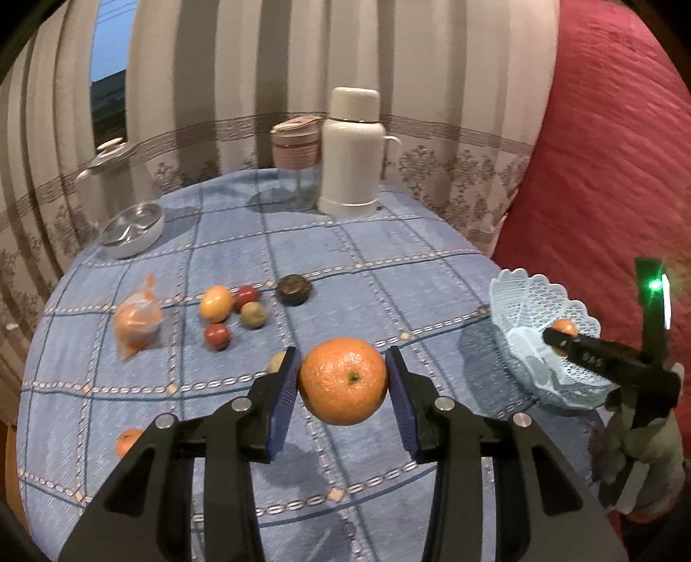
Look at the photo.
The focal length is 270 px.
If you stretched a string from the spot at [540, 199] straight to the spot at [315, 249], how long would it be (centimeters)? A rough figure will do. 103
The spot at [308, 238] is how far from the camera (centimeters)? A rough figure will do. 42
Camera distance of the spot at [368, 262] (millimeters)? 384
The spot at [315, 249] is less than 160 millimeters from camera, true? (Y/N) N.
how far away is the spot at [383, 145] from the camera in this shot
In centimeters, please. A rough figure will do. 43
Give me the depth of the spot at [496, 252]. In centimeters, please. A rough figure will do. 110
